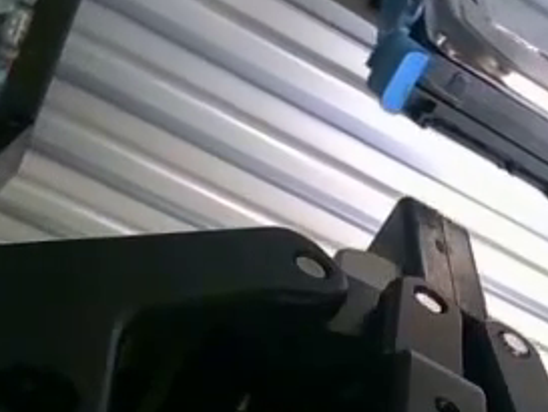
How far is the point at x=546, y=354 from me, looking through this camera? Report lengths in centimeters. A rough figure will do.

41 cm.

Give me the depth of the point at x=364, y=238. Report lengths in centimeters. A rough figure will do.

39 cm.

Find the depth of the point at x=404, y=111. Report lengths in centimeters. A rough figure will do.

20 cm.

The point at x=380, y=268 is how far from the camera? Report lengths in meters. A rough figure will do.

0.13 m.

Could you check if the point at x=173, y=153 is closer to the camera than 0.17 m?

No.

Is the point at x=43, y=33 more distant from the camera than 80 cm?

No.

